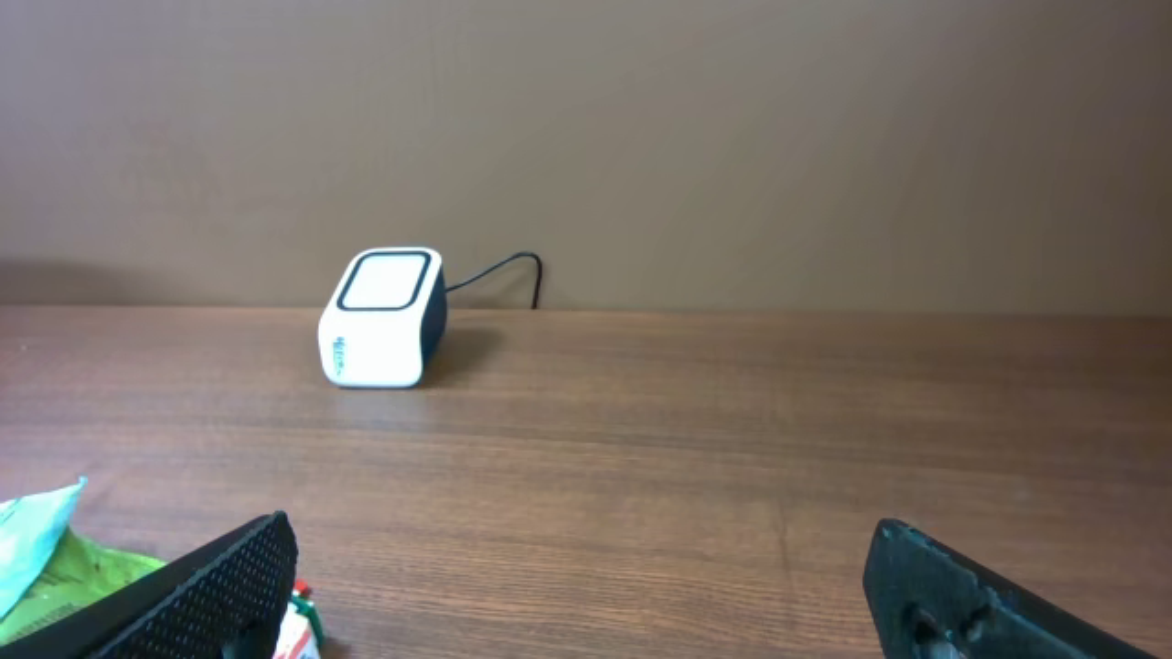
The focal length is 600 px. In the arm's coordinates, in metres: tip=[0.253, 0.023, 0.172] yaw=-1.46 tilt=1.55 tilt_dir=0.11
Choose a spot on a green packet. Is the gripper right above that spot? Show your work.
Green packet: at (86, 570)
Going straight down, the gripper lands: below the picture
Error right in the picture: about -0.262 m
Error up in the picture: about 0.150 m
Picture right, in the arm's axes = (cos(yaw), sin(yaw)) = (cos(-1.46), sin(-1.46)) = (0.111, -0.994)
Picture up, in the arm's axes = (-sin(yaw), cos(yaw)) = (0.994, 0.111)
Move = error right * picture right + error up * picture up = -0.262 * (0.111, -0.994) + 0.150 * (0.994, 0.111) = (0.120, 0.277) m
New position = tip + move = (0.253, 0.023) + (0.120, 0.277) = (0.373, 0.300) m
Distance to move = sqrt(0.120^2 + 0.277^2) = 0.302 m
Lined up (within 0.02 m)? 0.302 >= 0.02, so no
